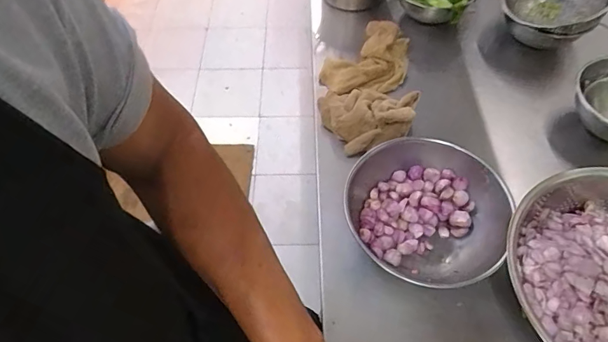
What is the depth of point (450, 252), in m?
0.576
